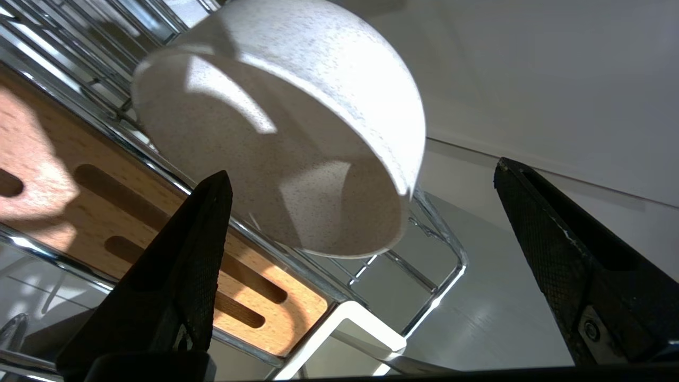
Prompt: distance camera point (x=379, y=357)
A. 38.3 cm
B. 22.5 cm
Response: B. 22.5 cm

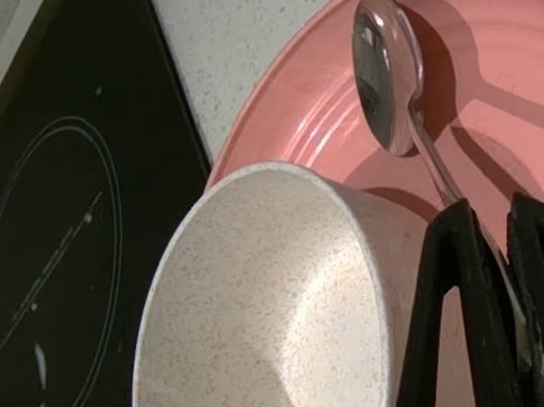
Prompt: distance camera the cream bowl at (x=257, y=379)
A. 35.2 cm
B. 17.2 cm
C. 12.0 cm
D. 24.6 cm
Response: D. 24.6 cm

